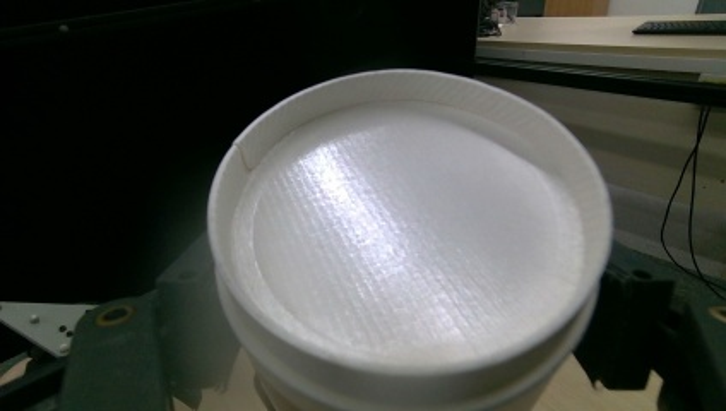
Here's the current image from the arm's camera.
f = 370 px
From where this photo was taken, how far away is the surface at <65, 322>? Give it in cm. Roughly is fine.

Roughly 30 cm.

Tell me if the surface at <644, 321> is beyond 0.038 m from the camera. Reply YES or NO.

YES

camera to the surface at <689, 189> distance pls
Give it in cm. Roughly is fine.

Around 125 cm.

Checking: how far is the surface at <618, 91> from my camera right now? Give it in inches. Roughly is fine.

Estimated at 38 in.

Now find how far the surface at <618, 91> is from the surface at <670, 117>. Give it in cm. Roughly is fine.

Straight line: 41 cm.

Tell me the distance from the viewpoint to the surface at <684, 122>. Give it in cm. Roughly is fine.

Roughly 118 cm.

